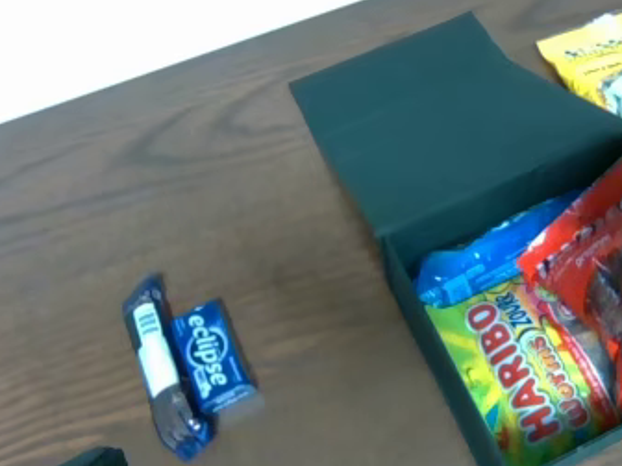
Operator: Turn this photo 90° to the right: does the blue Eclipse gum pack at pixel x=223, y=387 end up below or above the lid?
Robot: above
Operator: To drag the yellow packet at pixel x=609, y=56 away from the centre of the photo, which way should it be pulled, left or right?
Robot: right
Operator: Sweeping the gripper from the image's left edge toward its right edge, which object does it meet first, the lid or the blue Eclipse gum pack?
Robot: the blue Eclipse gum pack
